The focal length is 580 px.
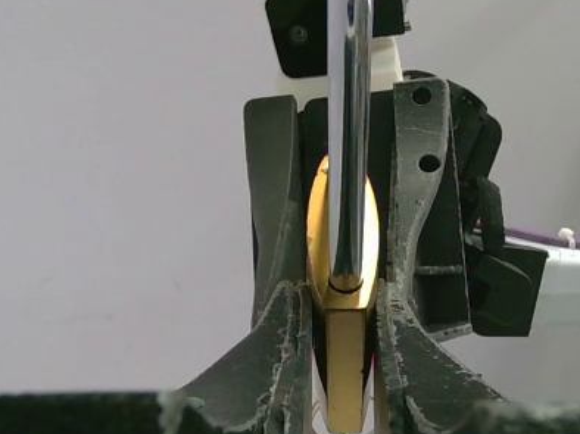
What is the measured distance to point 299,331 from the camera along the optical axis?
10.6 centimetres

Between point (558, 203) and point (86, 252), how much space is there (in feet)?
1.979

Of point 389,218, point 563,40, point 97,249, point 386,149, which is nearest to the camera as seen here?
point 389,218

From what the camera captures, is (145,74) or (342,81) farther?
(145,74)

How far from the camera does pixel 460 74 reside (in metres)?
0.685

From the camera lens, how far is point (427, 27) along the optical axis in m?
0.676

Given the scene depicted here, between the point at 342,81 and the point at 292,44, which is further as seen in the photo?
the point at 292,44

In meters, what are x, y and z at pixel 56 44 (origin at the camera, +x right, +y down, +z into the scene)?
(-0.270, -0.201, 0.702)

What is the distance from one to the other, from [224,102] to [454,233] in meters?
0.534

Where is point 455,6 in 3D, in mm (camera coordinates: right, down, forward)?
(197, -250, 670)

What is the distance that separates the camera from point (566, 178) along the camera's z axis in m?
0.704

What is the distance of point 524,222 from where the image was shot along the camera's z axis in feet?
2.352

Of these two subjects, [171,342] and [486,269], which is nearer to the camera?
[486,269]

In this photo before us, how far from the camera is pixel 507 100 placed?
68.8cm

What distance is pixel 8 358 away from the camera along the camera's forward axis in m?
0.781

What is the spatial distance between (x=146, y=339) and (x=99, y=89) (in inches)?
12.56

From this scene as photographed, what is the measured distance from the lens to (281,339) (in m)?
0.102

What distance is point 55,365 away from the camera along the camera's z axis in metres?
0.781

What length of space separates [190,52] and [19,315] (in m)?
0.400

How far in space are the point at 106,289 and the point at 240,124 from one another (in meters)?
0.272

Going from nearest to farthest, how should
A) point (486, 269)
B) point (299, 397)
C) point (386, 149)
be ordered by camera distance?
point (299, 397)
point (386, 149)
point (486, 269)

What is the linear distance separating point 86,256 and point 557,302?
0.578 metres

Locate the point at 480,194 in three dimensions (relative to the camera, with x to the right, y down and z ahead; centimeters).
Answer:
(11.0, -1.3, 32.3)
